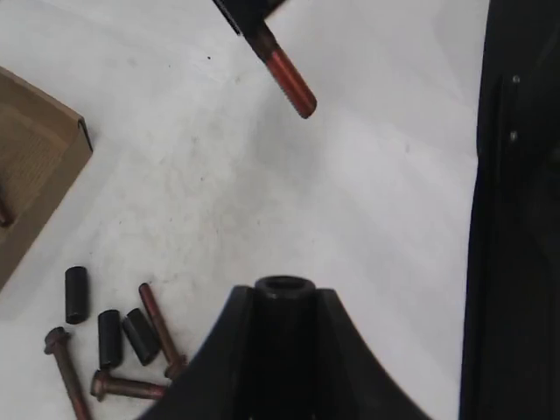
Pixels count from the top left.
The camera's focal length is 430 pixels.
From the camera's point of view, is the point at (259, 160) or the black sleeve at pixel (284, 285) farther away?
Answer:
the point at (259, 160)
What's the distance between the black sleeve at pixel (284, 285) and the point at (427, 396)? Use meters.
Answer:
0.261 m
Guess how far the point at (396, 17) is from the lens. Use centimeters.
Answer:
51.8 cm
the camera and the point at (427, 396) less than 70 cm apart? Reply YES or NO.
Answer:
YES
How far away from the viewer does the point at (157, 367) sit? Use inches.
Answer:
12.2 in
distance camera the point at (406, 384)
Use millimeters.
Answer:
317 mm
